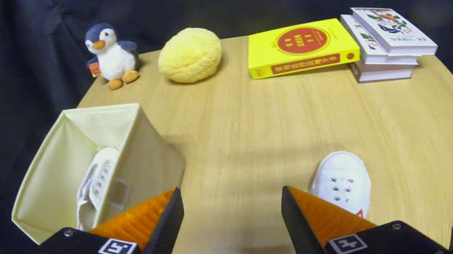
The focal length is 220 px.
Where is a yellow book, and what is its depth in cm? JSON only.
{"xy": [301, 46], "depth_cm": 51.3}
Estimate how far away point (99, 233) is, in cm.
7.6
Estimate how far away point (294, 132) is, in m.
0.41
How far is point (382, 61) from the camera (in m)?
0.42
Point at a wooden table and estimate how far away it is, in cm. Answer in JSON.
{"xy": [262, 120], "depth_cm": 44.3}
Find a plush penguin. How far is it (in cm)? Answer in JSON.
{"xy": [112, 55], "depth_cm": 59.7}
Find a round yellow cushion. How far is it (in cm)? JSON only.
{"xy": [189, 55], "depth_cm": 51.5}
